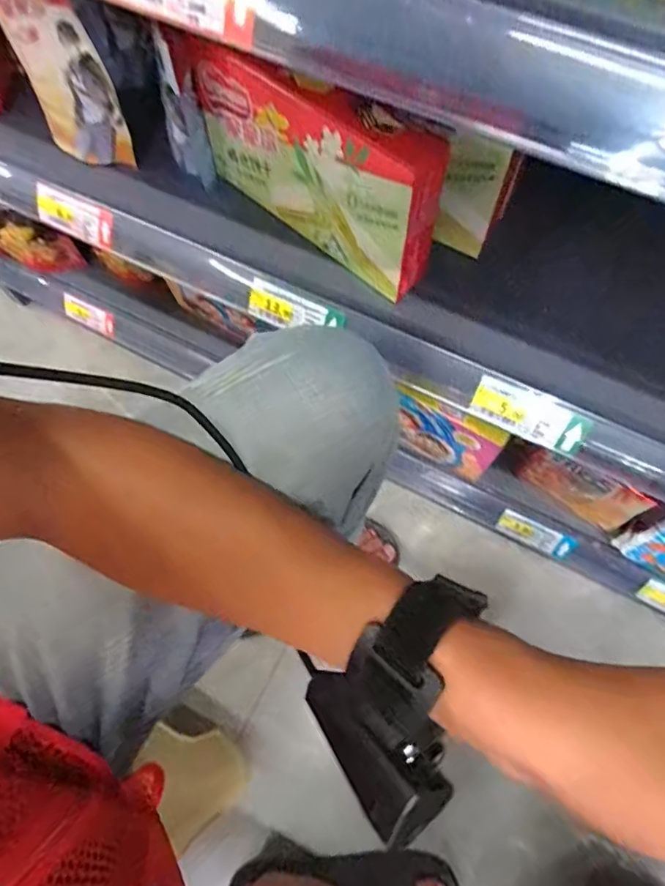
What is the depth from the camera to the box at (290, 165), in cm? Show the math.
Opposite edges: (166, 43), (443, 182)
Real size across the view ~ 24.9 cm
Size in the image = sqrt((443 - 166)**2 + (182 - 43)**2) = 310 px
Focal length ~ 540 px
Depth = focal length * real size / size in the image = 540 * 24.9 / 310 = 43.4 cm
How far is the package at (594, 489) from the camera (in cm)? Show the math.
Opposite edges: (520, 446), (655, 508)
Real size across the view ~ 17.1 cm
Size in the image = sqrt((655 - 520)**2 + (508 - 446)**2) = 149 px
Depth = focal length * real size / size in the image = 540 * 17.1 / 149 = 62.0 cm
